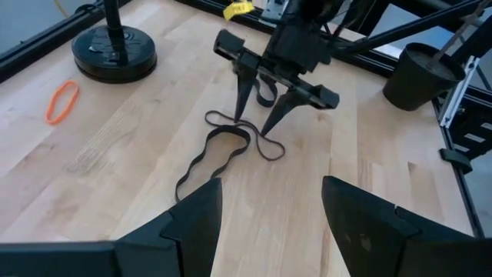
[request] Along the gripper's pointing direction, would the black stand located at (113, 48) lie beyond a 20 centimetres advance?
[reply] Yep
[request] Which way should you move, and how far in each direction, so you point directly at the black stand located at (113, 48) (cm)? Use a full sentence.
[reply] To point right at the black stand located at (113, 48), I need to shift 23.0 centimetres to the left and 5.9 centimetres up.
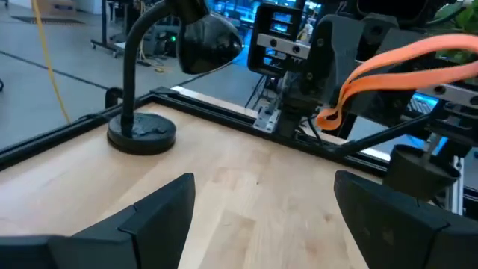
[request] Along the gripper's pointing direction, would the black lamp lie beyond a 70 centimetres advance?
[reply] Nope
